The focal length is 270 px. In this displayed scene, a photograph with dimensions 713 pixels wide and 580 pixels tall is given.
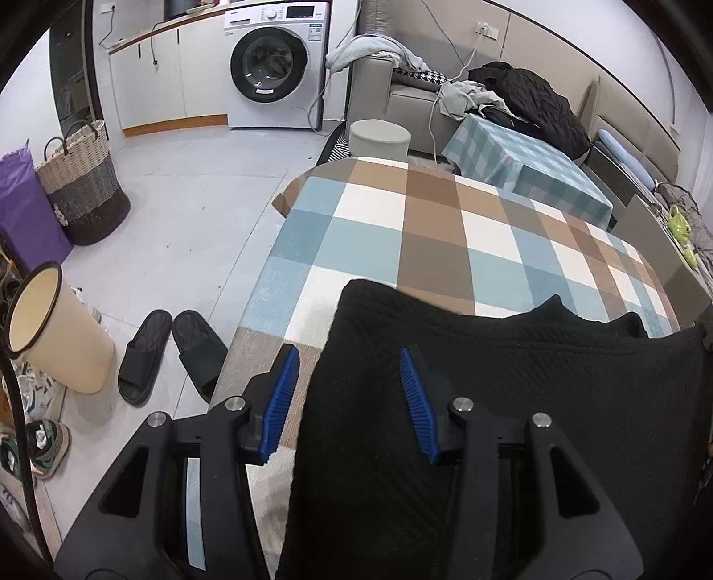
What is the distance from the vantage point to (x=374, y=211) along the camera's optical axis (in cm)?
27.5

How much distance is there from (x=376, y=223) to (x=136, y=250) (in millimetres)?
1078

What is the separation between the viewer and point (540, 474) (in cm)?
4.2

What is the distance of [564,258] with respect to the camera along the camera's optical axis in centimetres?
26.4

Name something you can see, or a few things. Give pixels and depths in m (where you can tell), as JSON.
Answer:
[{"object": "cream bin", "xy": [54, 330]}, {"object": "round grey stool", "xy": [379, 138], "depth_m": 1.154}, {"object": "teal check cloth", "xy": [526, 165], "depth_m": 0.735}, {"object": "worktop", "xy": [424, 232], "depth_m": 0.260}, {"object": "black knitted garment", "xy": [513, 402], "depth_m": 0.147}, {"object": "washing machine", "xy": [276, 67], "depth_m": 1.332}]

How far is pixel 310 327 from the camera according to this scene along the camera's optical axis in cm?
18.6

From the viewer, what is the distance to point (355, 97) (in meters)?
1.255

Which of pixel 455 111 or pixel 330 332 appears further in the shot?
pixel 455 111

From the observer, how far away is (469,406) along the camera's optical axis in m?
0.071

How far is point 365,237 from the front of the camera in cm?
24.8

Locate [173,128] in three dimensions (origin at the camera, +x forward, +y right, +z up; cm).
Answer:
(170.9, -150.2, 128.0)

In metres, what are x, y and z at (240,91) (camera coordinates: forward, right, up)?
(1.403, -0.726, 1.253)

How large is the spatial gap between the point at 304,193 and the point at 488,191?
0.251 meters

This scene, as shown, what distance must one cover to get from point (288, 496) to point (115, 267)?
3.755ft

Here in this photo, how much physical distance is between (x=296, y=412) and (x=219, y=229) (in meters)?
1.003

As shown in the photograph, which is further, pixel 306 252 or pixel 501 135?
pixel 501 135

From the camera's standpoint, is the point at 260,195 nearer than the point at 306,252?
No

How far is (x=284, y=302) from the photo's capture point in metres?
0.197
